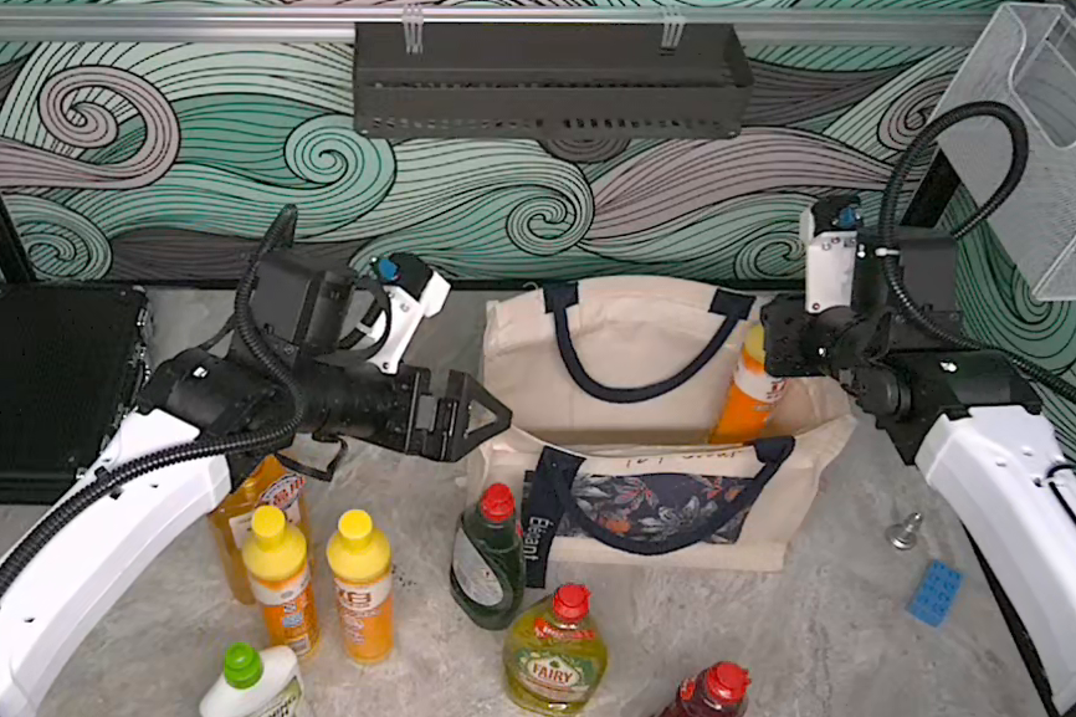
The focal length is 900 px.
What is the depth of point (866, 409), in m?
0.604
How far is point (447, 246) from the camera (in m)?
1.239
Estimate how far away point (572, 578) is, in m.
0.959
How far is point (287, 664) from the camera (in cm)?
75.2
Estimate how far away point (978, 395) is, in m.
0.556
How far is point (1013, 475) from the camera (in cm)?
51.4
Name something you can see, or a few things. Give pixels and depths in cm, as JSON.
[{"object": "white bottle green cap", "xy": [259, 715], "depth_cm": 74.7}]
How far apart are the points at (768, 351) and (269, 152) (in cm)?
65.6
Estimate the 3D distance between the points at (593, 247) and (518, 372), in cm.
36.3
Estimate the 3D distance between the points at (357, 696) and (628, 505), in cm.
32.4
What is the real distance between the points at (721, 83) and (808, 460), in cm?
41.1
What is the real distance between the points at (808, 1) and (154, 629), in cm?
95.5
